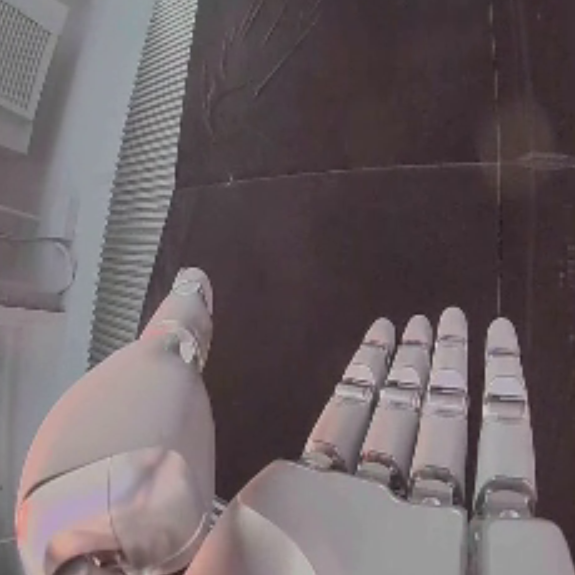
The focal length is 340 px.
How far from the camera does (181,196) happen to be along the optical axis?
107.0cm

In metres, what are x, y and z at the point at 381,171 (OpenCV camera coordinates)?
(0.219, -0.217, 0.758)

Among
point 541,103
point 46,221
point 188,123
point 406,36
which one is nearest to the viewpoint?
point 541,103

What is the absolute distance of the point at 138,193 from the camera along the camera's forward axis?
1237mm

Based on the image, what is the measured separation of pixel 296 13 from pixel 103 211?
1.02 meters

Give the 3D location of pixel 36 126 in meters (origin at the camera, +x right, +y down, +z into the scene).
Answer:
(-1.366, -0.691, 1.469)

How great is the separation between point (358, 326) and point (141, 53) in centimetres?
146.3

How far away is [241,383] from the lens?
87.3 cm

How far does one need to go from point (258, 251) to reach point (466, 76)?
0.63 m

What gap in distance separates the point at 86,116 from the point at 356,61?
1.44 m

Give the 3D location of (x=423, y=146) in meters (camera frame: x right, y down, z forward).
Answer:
(0.312, -0.258, 0.715)

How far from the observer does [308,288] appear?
2.679ft

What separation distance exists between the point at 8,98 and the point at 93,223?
2.566ft

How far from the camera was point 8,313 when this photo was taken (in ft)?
4.55

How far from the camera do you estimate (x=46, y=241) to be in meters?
1.52

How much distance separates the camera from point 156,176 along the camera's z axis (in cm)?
119.8

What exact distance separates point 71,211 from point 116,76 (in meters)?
0.59

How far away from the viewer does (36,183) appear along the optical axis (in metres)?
1.54

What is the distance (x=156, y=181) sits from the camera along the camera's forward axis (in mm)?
1191

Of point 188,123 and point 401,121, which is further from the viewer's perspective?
point 188,123

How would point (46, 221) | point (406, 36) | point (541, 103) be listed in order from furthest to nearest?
point (46, 221) → point (406, 36) → point (541, 103)

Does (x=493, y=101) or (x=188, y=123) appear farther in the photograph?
(x=188, y=123)
